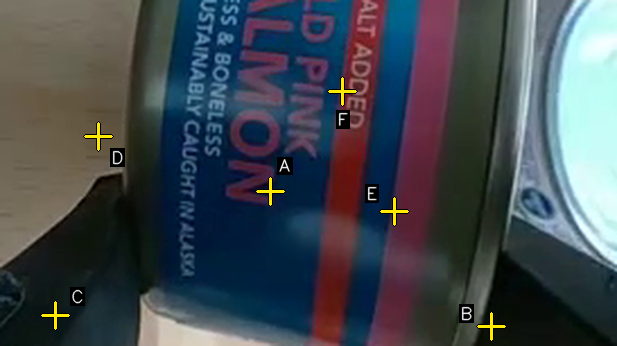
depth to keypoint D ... 15.7cm.
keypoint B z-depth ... 8.7cm.
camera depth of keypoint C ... 6.5cm.
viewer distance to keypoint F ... 8.2cm.
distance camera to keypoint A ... 8.6cm.
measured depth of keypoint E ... 8.5cm.
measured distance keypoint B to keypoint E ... 1.7cm.
